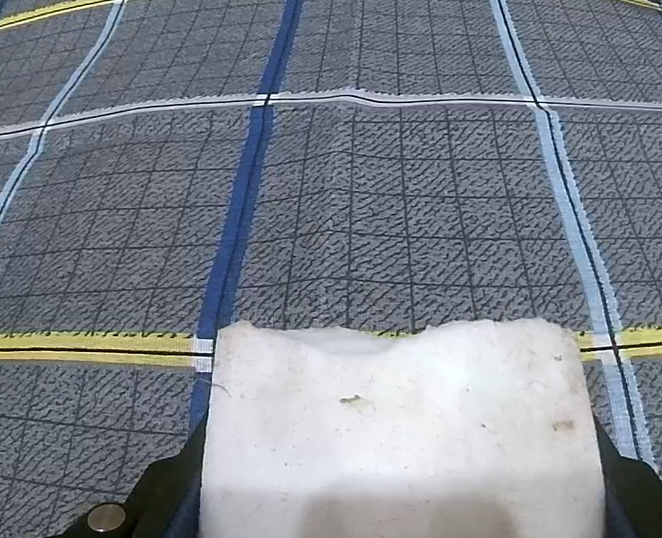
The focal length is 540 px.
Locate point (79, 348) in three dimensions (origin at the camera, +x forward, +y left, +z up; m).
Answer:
(0.140, 0.072, -0.022)

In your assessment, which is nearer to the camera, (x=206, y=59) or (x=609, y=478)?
(x=609, y=478)

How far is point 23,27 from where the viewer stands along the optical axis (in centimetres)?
27.2

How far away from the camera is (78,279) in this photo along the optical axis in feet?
0.511

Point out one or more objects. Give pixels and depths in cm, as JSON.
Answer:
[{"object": "white foam block", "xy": [402, 508], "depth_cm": 8.1}]

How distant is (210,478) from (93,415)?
0.185 feet

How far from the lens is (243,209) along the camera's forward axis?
16.6 cm

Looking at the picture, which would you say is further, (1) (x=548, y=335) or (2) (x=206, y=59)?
(2) (x=206, y=59)

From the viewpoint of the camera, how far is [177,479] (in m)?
0.087

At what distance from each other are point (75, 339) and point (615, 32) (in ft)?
0.873

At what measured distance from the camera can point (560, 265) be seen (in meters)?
0.141

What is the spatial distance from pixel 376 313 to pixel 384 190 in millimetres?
45

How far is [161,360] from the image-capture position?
135mm

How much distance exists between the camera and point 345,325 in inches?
5.36

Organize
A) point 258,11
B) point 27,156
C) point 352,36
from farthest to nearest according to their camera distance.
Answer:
point 258,11
point 352,36
point 27,156

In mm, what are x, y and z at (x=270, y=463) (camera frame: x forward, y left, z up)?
(87, 11, -33)

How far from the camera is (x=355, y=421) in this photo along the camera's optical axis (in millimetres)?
90

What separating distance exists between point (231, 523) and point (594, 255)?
120 mm
